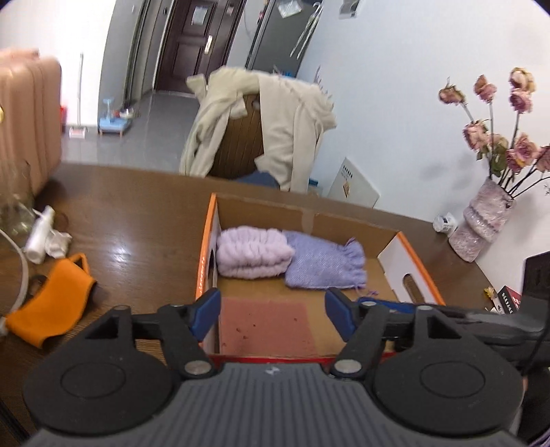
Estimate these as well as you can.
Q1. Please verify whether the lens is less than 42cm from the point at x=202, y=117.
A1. Nope

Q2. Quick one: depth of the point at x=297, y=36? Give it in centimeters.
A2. 211.2cm

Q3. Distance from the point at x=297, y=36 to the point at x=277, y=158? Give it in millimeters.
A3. 2109mm

